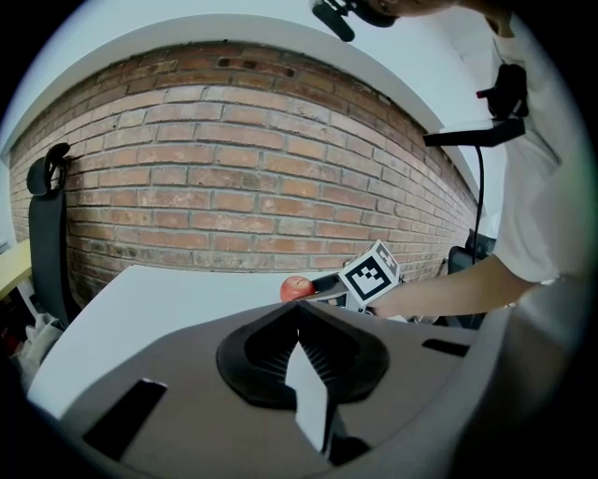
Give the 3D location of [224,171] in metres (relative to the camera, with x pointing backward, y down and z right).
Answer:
(-0.320, -0.170, -0.189)

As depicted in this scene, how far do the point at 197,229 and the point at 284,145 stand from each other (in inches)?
13.03

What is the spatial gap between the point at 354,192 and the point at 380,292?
36.2cm

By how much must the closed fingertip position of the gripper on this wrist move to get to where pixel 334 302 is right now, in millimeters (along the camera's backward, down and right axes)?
(-108, 54, 53)

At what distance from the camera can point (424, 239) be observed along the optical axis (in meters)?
0.692

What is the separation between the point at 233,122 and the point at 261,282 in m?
0.447

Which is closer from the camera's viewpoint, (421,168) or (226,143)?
(226,143)

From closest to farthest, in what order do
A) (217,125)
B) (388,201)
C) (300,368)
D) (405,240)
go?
(300,368) < (217,125) < (388,201) < (405,240)

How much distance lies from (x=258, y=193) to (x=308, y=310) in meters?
0.342

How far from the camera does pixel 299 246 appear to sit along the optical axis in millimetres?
451

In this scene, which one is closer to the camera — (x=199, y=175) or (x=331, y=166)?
(x=199, y=175)

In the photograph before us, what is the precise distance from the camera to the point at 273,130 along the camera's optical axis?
0.319 meters

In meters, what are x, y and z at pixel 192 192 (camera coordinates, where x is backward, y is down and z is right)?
(-0.309, -0.119, -0.275)

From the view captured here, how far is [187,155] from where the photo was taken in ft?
0.901

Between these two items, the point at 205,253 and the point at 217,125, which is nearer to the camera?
the point at 217,125

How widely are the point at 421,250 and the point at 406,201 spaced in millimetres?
405

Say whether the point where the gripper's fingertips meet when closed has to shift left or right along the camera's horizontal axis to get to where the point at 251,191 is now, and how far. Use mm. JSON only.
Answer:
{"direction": "left", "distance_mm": 133}

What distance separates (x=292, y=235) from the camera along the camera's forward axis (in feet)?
1.418

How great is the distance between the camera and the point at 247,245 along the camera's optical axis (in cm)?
40.0

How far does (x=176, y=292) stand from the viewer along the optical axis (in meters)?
0.274

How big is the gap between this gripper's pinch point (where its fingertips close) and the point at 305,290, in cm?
17.6

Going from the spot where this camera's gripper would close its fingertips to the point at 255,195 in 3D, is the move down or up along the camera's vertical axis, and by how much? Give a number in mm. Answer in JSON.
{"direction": "up", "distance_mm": 169}

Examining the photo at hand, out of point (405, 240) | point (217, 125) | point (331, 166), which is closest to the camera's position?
point (217, 125)

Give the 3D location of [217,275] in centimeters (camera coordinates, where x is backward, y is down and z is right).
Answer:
(-38.2, 11.3, -24.3)

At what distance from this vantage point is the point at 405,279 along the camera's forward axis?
751mm

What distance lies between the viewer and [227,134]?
290mm

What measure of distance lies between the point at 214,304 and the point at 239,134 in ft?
1.385
